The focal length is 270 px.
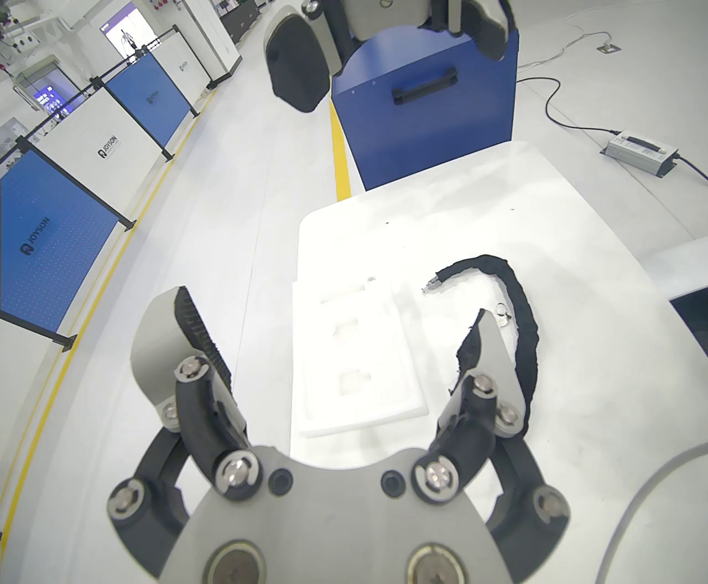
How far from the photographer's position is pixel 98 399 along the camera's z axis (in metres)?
1.598

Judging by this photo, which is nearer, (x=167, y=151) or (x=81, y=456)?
(x=81, y=456)

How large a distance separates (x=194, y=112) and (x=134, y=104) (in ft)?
4.314

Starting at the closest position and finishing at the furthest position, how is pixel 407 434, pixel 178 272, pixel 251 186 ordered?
pixel 407 434
pixel 178 272
pixel 251 186

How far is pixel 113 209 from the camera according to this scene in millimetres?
2786

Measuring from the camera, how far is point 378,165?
730 millimetres

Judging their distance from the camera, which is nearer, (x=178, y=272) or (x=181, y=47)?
(x=178, y=272)

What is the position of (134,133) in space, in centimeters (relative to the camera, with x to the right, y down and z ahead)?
(-263.8, -211.2, 323.3)

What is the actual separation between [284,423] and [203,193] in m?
2.481

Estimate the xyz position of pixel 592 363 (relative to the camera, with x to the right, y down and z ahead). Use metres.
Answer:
(0.342, 0.090, 0.337)

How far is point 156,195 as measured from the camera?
10.425 feet

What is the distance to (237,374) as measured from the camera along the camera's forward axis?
4.248 feet

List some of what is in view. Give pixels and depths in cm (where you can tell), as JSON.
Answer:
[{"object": "blue cabinet", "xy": [426, 105], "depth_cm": 60.3}, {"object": "chain", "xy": [518, 310]}]

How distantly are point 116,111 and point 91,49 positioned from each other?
1.779 metres

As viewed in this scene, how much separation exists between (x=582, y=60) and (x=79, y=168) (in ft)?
14.553

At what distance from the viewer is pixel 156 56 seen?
3.738 m

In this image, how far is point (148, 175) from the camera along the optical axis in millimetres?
3433

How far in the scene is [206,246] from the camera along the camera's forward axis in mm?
2055
